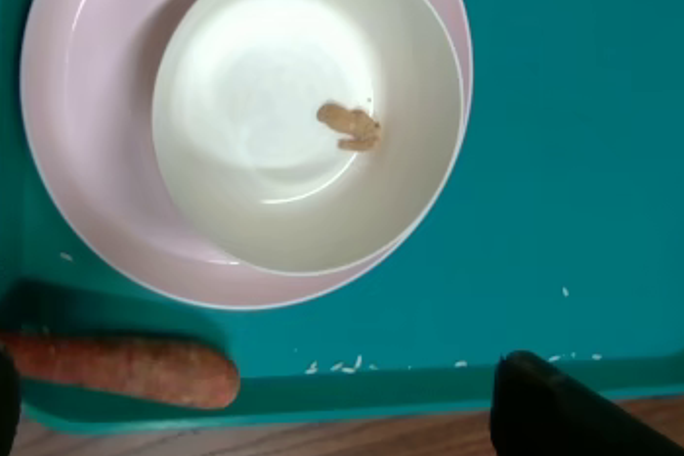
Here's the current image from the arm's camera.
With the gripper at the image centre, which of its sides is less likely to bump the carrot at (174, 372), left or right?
right
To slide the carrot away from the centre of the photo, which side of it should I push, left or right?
right
